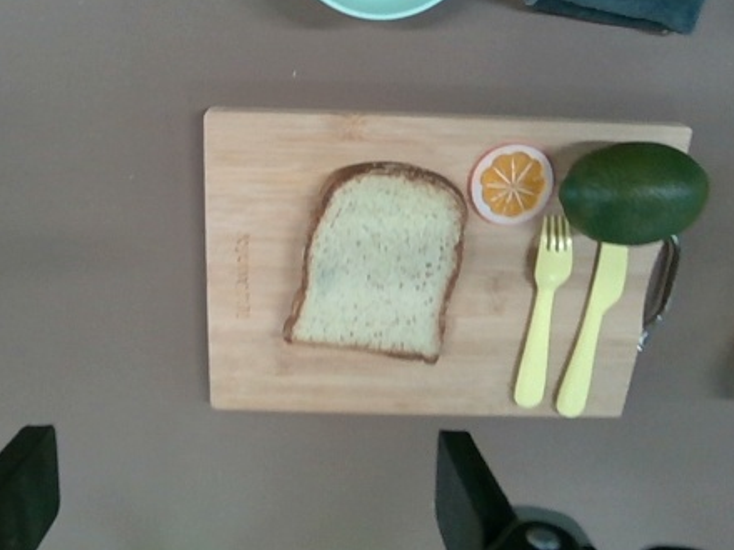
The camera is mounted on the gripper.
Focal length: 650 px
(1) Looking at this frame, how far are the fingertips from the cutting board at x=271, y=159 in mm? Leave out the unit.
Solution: 292
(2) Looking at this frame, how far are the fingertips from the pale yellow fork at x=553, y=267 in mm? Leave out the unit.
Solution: 352
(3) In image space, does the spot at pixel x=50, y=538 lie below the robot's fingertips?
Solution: yes
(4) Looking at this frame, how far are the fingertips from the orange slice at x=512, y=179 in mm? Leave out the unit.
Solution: 329
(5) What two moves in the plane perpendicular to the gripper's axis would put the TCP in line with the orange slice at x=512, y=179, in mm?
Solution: right by 162 and up by 49
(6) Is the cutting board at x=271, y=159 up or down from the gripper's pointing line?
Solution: up
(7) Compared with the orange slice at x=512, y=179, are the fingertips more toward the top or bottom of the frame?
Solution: bottom
